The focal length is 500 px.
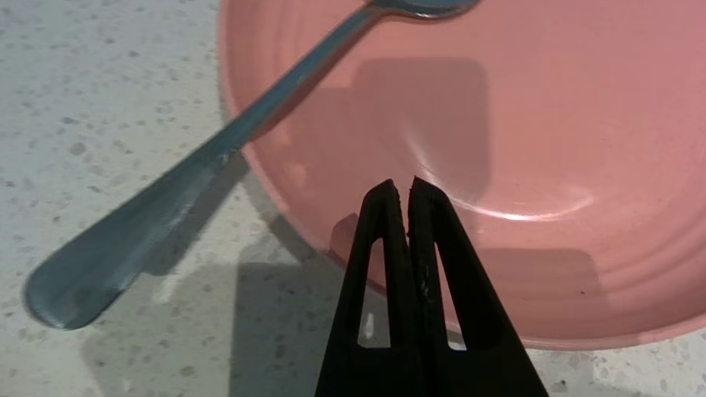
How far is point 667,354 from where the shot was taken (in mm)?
145

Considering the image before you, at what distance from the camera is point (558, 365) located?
0.146 metres

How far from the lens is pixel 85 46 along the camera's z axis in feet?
0.593

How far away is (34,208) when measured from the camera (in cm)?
16.5

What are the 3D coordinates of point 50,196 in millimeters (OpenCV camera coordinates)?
(-102, 0, 166)

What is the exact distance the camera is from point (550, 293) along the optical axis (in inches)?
5.62

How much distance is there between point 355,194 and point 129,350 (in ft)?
0.280

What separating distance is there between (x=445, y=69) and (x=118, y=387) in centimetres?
14.6

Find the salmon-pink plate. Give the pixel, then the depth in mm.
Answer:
[630,93], 164 mm

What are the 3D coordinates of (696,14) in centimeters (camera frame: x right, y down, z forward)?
(11.4, -6.2, 16.8)

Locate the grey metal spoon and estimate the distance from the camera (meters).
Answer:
[295, 87], 0.157 meters

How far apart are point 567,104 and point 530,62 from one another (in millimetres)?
19

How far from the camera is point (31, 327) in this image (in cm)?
15.4

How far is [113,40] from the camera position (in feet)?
0.593

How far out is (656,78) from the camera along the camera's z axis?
16.5cm

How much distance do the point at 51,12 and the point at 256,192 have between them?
10.6cm

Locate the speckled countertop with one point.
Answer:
(20, 55)
